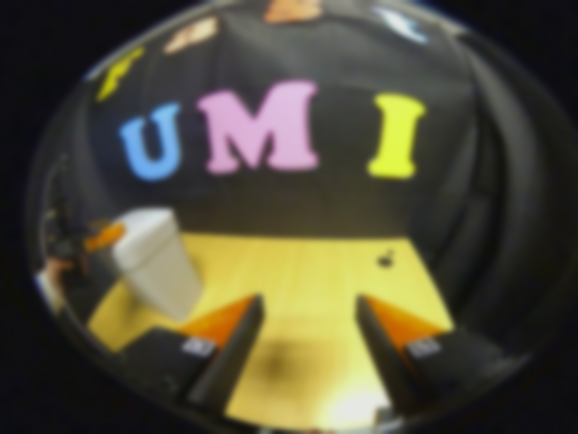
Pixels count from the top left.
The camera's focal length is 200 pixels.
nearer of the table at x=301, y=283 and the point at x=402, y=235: the table at x=301, y=283
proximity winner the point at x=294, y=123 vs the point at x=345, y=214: the point at x=294, y=123
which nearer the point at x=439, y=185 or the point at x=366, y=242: the point at x=439, y=185
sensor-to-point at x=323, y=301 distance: 384 mm
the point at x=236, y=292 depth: 432 mm
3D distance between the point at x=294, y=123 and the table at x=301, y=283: 430 mm
